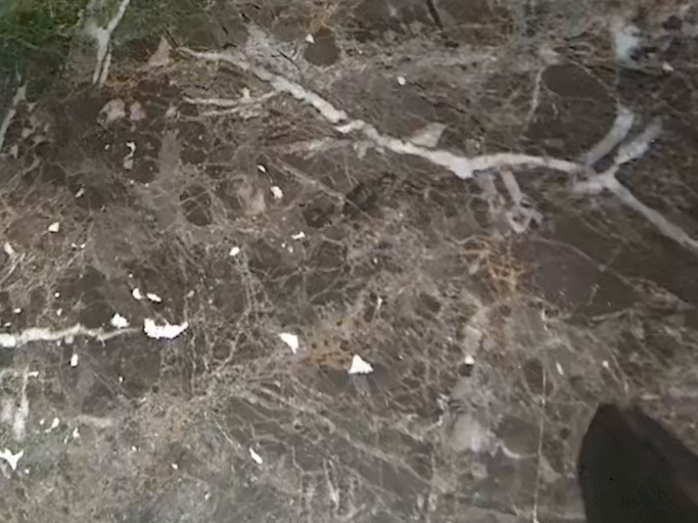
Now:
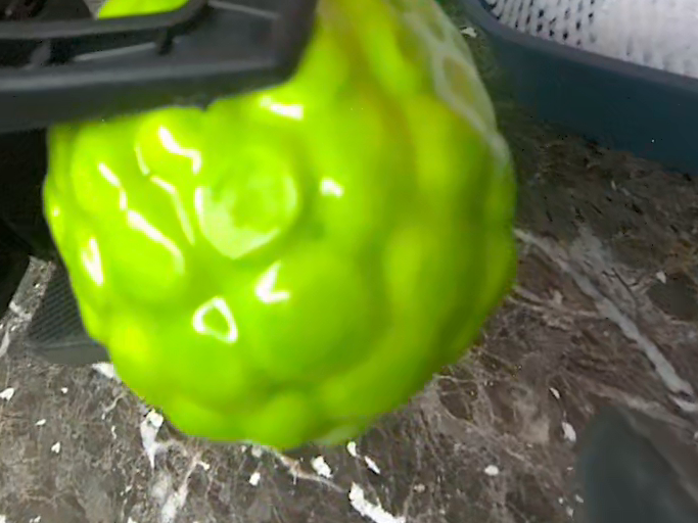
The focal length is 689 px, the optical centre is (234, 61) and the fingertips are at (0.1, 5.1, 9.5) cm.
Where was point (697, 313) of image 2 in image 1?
[338, 54]
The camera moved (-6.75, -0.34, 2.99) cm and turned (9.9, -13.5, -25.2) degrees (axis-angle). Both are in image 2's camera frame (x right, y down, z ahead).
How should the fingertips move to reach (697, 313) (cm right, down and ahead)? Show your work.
Match in image 1: (338, 54)
Lens distortion: small
Corrected for the turn = (338, 54) rotated by (-9.9, 13.5, 25.2) degrees = (477, 261)
Parallax in x = 477 - 697 = -220 px
Pixels from centre = 477 - 234 = 243 px
Depth = (focal length * move right - pixels from centre * move ahead) / parallax = (689 * (-6.75) - 243 * 2.99) / (-220) = (-4650.75 - 726.57) / (-220) = -5377.32 / (-220) = 24.4 cm
Right of the camera ≈ 16.4 cm
Down from the camera ≈ 8.3 cm
Offset = (right, down, depth) - fingertips = (16.4, 8.3, 24.4) - (0.1, 5.1, 9.5) = (16.3, 3.2, 14.9) cm
Between the fingers? no
